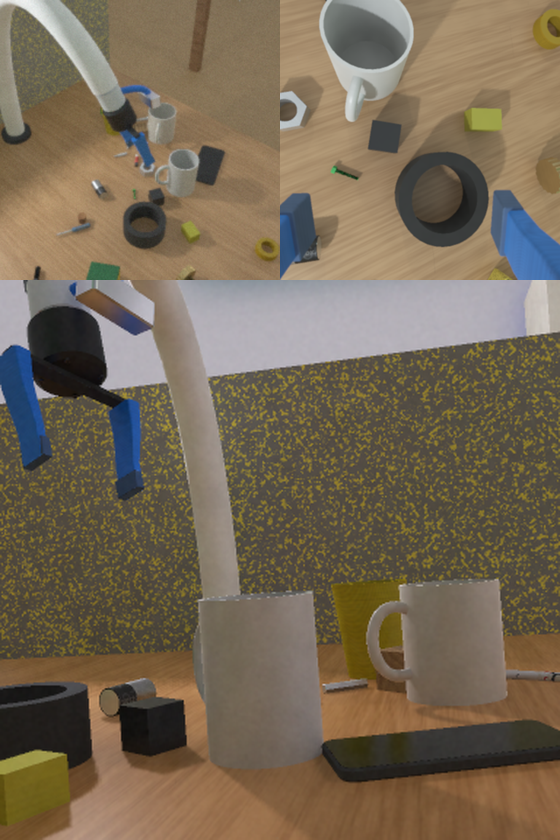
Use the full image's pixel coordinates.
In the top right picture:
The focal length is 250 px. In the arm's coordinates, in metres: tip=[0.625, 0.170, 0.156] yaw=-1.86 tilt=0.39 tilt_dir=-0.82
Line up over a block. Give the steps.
Block: at (384, 136)
Going straight down, the gripper lands at: (383, 179)
Gap right in the image: about 0.000 m
Gap up in the image: about 0.050 m
Image right, in the arm's axes = (cos(yaw), sin(yaw)) = (cos(-1.86), sin(-1.86)) = (-0.285, -0.958)
Image up, in the arm's axes = (-sin(yaw), cos(yaw)) = (0.958, -0.285)
Move = gap right * image right + gap up * image up = 0.000 * (-0.285, -0.958) + 0.050 * (0.958, -0.285) = (0.048, -0.014) m
New position = tip + move = (0.625, 0.170) + (0.048, -0.014) = (0.673, 0.156) m
Length of the move = sqrt(0.048^2 + (-0.014)^2) = 0.050 m
Already lined up (within 0.02 m)? 0.050 >= 0.02, so no
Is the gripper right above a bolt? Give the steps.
Bolt: at (343, 173)
Going straight down, the gripper lands at: (383, 179)
Gap right in the image: about -0.047 m
Gap up in the image: about 0.009 m
Image right, in the arm's axes = (cos(yaw), sin(yaw)) = (cos(-1.86), sin(-1.86)) = (-0.285, -0.958)
Image up, in the arm's axes = (-sin(yaw), cos(yaw)) = (0.958, -0.285)
Move = gap right * image right + gap up * image up = -0.047 * (-0.285, -0.958) + 0.009 * (0.958, -0.285) = (0.022, 0.042) m
New position = tip + move = (0.625, 0.170) + (0.022, 0.042) = (0.647, 0.212) m
Length of the move = sqrt(0.022^2 + 0.042^2) = 0.047 m
Lined up (within 0.02 m)? 0.047 >= 0.02, so no
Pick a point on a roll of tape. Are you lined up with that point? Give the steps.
Roll of tape: at (466, 210)
Going straight down, the gripper lands at: (383, 179)
Gap right in the image: about 0.098 m
Gap up in the image: about -0.040 m
Image right, in the arm's axes = (cos(yaw), sin(yaw)) = (cos(-1.86), sin(-1.86)) = (-0.285, -0.958)
Image up, in the arm's axes = (-sin(yaw), cos(yaw)) = (0.958, -0.285)
Move = gap right * image right + gap up * image up = 0.098 * (-0.285, -0.958) + (-0.040) * (0.958, -0.285) = (-0.066, -0.082) m
New position = tip + move = (0.625, 0.170) + (-0.066, -0.082) = (0.559, 0.088) m
Length of the move = sqrt((-0.066)^2 + (-0.082)^2) = 0.105 m
Lined up (within 0.02 m)? 0.105 >= 0.02, so no
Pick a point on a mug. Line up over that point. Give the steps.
Mug: at (366, 47)
Going straight down, the gripper lands at: (383, 179)
Gap right in the image: about -0.021 m
Gap up in the image: about 0.165 m
Image right, in the arm's axes = (cos(yaw), sin(yaw)) = (cos(-1.86), sin(-1.86)) = (-0.285, -0.958)
Image up, in the arm's axes = (-sin(yaw), cos(yaw)) = (0.958, -0.285)
Move = gap right * image right + gap up * image up = -0.021 * (-0.285, -0.958) + 0.165 * (0.958, -0.285) = (0.164, -0.027) m
New position = tip + move = (0.625, 0.170) + (0.164, -0.027) = (0.789, 0.143) m
Length of the move = sqrt(0.164^2 + (-0.027)^2) = 0.166 m
Already lined up (within 0.02 m)? 0.166 >= 0.02, so no
